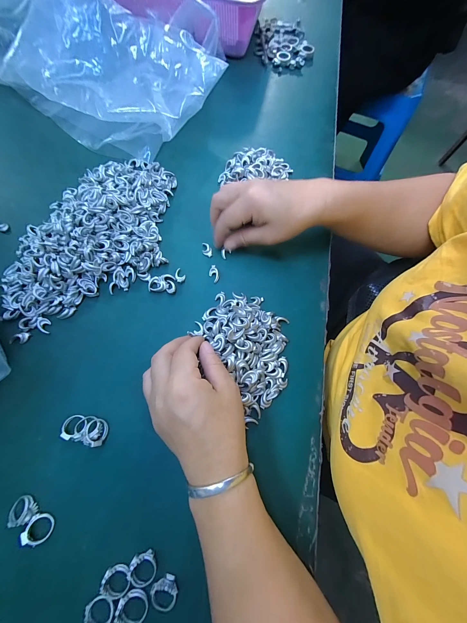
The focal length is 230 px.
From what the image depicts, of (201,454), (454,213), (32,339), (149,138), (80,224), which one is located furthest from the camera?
(149,138)

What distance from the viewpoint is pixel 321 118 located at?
396 mm

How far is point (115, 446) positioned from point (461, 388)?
276 mm

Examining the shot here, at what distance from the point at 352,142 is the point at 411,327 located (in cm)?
151.4

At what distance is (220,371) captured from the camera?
0.703ft

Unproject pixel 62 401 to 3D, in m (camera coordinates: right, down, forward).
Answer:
(-0.178, 0.093, 0.243)

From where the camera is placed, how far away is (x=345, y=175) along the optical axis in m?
1.113

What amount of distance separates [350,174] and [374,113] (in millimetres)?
237

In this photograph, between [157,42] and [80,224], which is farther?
[157,42]

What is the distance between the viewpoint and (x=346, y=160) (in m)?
1.364

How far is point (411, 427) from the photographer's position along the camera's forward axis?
0.499 ft

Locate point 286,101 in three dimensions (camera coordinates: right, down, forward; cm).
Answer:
(9.3, -37.1, 41.4)

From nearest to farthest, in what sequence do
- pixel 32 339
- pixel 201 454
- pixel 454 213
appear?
pixel 201 454, pixel 454 213, pixel 32 339

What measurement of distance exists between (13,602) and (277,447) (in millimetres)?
247

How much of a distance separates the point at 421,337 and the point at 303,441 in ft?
0.487

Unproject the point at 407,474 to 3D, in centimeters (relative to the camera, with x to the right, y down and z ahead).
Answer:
(10.3, 9.6, 13.9)

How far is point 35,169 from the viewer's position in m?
0.346

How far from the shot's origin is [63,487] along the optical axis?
217 mm

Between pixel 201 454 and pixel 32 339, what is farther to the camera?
pixel 32 339

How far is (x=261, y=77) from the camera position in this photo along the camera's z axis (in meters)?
0.430

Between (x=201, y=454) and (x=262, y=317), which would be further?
(x=262, y=317)

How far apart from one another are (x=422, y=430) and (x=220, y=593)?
0.559ft

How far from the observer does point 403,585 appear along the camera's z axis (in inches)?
4.78
